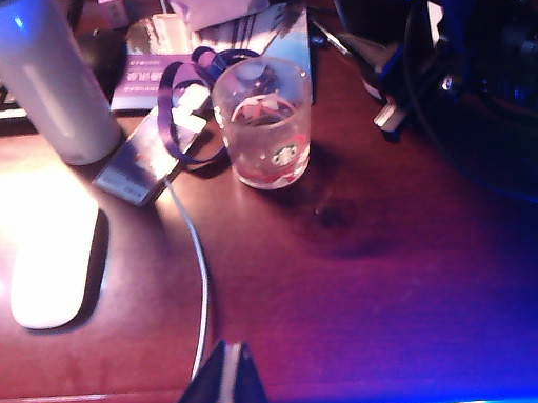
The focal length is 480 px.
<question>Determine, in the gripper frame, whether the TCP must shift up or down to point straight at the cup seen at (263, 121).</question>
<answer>Down.</answer>
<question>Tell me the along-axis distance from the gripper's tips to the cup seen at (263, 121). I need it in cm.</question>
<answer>Approx. 27.5 centimeters.</answer>
